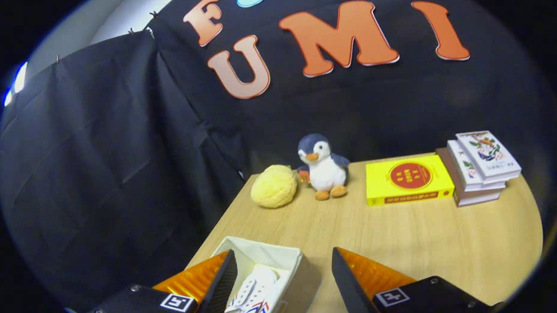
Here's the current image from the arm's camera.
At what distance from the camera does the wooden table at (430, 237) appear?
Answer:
The camera is 0.313 metres from the wooden table at (430, 237).
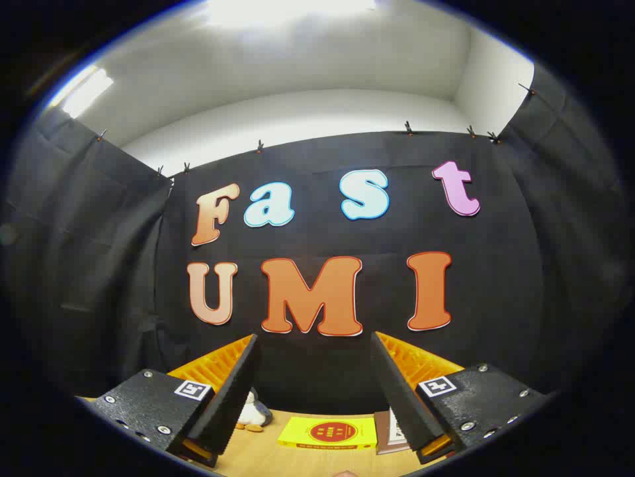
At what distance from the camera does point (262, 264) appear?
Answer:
The camera is 0.834 metres from point (262, 264).
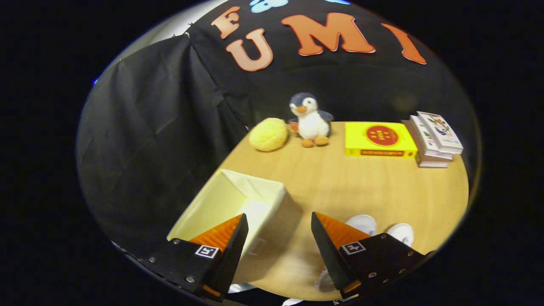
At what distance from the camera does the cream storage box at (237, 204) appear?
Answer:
The camera is 0.366 metres from the cream storage box at (237, 204).
